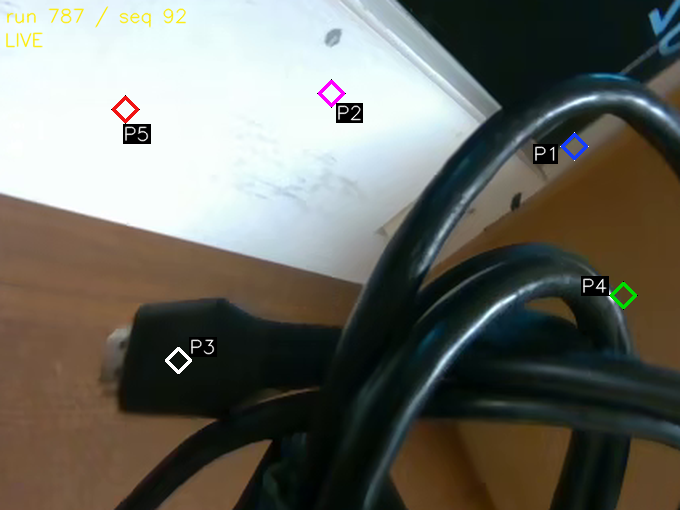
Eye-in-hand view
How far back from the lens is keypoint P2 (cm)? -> 58.9 cm
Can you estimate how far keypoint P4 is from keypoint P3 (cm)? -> 90.2 cm
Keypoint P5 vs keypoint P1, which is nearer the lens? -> keypoint P5
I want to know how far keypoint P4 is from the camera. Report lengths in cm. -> 85.3 cm
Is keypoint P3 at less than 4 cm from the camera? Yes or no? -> no
